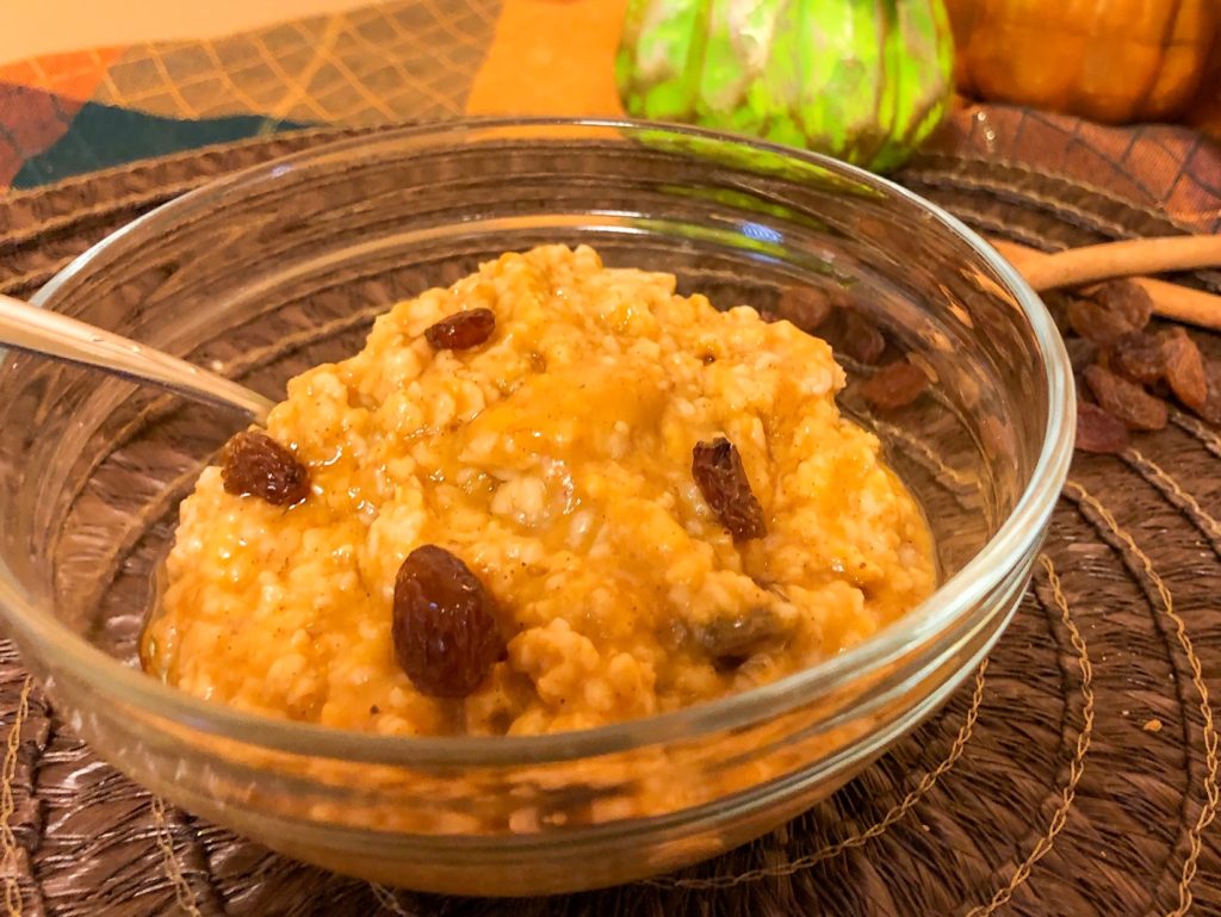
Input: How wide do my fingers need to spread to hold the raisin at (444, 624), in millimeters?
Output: I'd say 12 mm.
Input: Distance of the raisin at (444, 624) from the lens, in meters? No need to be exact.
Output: The camera is 0.18 m from the raisin at (444, 624).
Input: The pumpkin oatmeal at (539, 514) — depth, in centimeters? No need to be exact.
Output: The pumpkin oatmeal at (539, 514) sits about 20 cm away.
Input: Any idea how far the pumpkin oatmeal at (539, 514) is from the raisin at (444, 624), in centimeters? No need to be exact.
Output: 3 cm or so.
